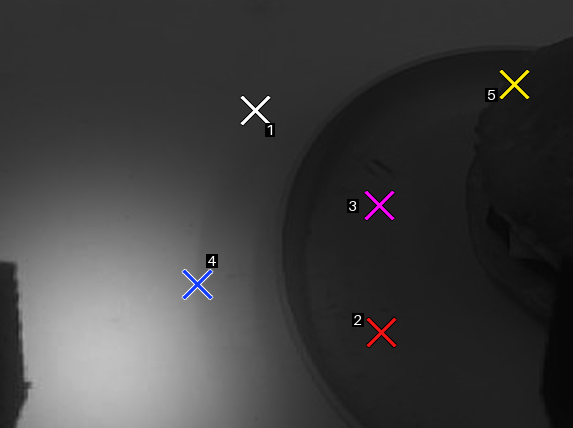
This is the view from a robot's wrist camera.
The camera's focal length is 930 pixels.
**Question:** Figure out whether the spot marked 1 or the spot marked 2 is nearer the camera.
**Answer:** the spot marked 2

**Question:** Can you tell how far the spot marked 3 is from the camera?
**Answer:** 41.1 cm

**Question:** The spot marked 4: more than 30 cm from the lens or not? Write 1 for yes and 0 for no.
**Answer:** 1

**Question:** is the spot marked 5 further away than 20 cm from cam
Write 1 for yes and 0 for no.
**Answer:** 1

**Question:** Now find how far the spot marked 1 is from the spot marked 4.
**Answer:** 9.7 cm

